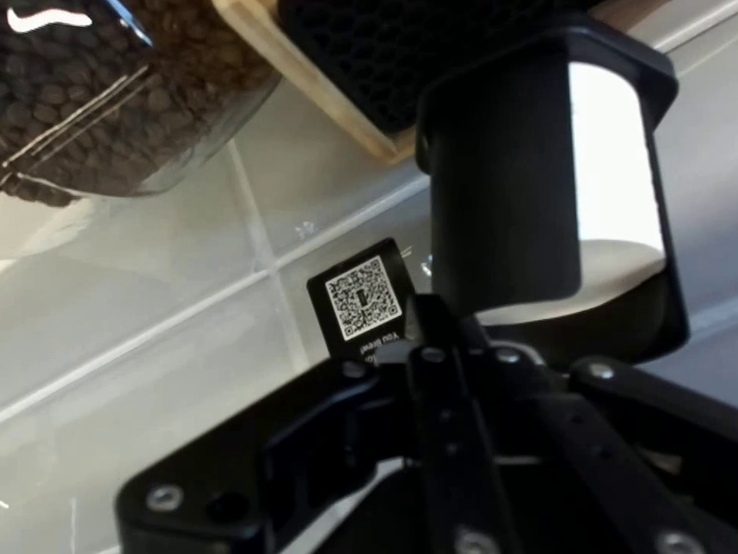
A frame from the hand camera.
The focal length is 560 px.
pixel [38, 515] depth from viewpoint = 33.8 cm
estimated depth of pixel [210, 338] = 30.5 cm
depth at pixel [185, 295] = 31.7 cm
pixel [678, 368] range from camera = 21.5 cm
